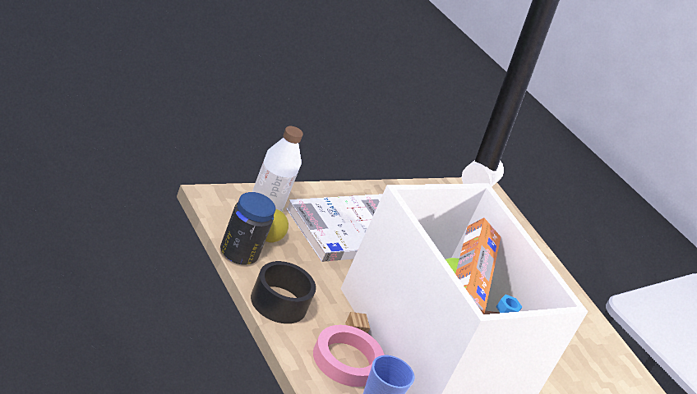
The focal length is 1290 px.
The depth at the jar near <248, 228> is 6.7 ft.
The depth at the point at <288, 159> is 6.9 ft.
The depth at the box near <478, 260> is 6.4 ft.
The depth at the point at <565, 275> is 7.8 ft.
The depth at the bottle near <280, 168> is 6.9 ft.
The depth at the point at <76, 249> is 11.2 ft.
